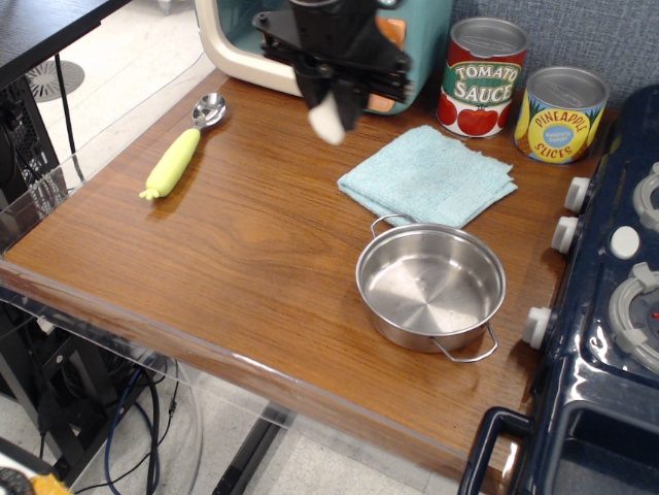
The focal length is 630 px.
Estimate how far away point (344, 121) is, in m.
0.400
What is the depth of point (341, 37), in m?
0.339
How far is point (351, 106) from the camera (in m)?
0.380
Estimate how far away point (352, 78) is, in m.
0.364
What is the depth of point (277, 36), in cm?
36.7
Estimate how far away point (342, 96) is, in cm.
37.5
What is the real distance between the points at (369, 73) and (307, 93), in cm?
4.4
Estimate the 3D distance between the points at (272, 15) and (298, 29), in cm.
3.8
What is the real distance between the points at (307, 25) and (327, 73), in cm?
4.4
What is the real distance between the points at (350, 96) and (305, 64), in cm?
3.4
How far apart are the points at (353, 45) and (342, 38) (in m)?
0.017
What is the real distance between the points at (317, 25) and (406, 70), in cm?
5.4
